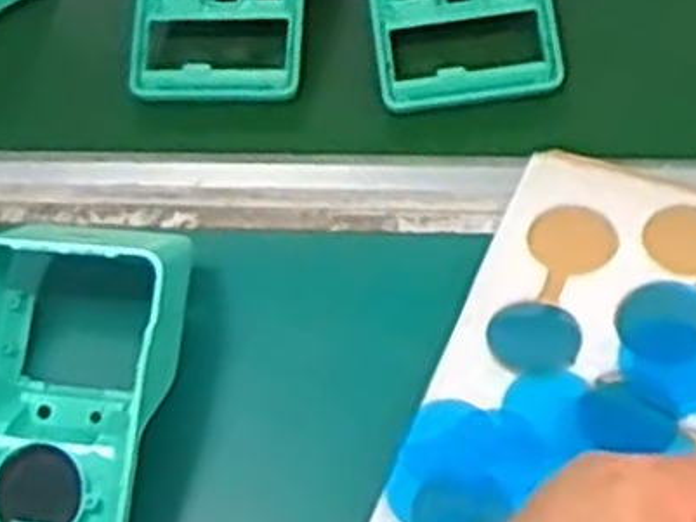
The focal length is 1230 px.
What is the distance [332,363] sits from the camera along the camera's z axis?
20.00 inches

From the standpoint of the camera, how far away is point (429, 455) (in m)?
0.451

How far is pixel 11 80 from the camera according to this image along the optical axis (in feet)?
1.996

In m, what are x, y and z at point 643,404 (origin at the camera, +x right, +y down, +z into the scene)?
(0.104, 0.051, 0.445)

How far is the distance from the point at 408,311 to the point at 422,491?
0.302 feet

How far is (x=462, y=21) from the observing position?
55.7 centimetres

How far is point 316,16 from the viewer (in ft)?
1.908

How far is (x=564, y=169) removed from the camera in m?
0.510

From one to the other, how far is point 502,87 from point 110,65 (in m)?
0.184

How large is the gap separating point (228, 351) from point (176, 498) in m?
0.064

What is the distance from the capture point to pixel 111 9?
0.577m

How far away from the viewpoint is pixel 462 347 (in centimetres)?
46.9

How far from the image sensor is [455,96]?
549 mm

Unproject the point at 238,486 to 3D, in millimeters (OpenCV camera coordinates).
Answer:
(-44, 89, 488)

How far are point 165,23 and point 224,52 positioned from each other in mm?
33

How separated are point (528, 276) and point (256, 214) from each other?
0.123 meters

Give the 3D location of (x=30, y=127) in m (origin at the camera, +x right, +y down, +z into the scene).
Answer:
(-0.159, -0.067, 0.600)

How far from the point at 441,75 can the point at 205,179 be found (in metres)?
0.116
